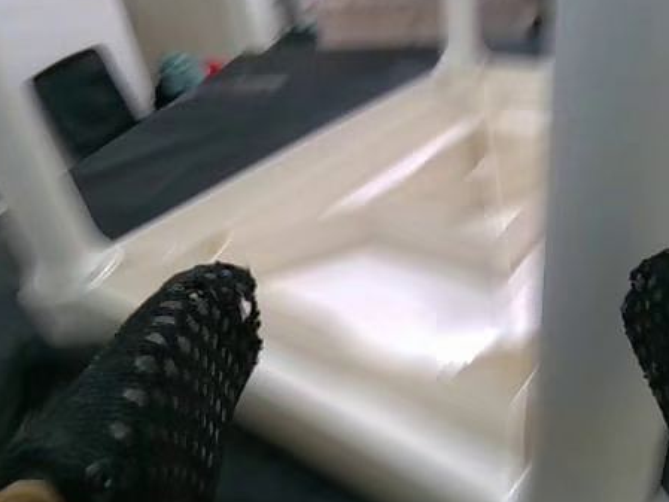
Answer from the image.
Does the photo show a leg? yes
